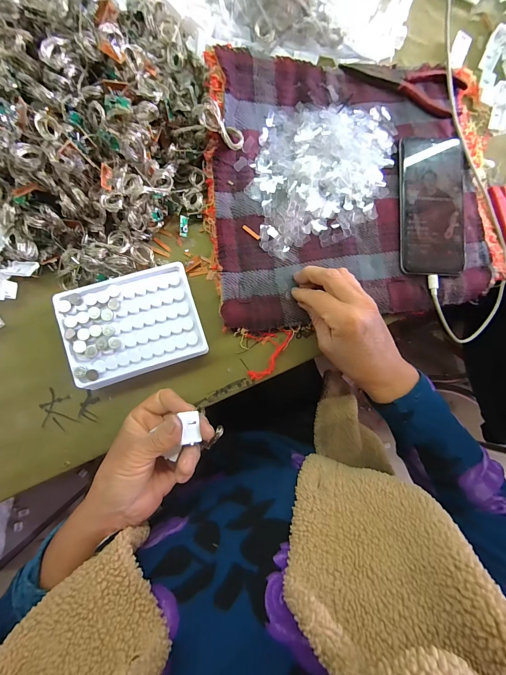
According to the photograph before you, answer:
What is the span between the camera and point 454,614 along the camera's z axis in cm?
18.0

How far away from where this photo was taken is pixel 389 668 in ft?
0.44

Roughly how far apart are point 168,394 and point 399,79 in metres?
0.44

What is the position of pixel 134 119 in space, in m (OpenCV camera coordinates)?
(-0.109, -0.198, 0.277)

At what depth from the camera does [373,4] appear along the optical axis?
38.0cm

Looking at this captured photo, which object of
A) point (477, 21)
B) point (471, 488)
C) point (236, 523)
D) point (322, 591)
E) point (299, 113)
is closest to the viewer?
point (322, 591)

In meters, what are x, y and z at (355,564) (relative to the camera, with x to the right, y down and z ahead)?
(0.074, 0.165, 0.221)

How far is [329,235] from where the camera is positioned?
34.4cm

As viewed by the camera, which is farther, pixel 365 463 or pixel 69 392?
pixel 365 463

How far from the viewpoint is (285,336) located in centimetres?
34.6

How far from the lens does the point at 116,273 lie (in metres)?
0.32

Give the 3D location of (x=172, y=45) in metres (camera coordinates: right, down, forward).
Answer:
(-0.080, -0.287, 0.301)

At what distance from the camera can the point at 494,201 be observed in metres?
0.38

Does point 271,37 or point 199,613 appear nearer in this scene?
point 199,613

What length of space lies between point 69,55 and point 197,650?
470 mm

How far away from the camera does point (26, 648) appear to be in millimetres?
203

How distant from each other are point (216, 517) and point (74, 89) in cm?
40.5

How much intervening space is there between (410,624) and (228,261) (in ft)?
1.05

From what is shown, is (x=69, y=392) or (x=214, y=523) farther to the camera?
(x=69, y=392)

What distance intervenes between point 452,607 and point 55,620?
263mm

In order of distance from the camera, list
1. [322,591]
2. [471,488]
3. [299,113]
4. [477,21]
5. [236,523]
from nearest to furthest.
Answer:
[322,591] → [236,523] → [471,488] → [299,113] → [477,21]

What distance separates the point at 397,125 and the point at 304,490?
0.42 meters

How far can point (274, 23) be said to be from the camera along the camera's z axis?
340 mm
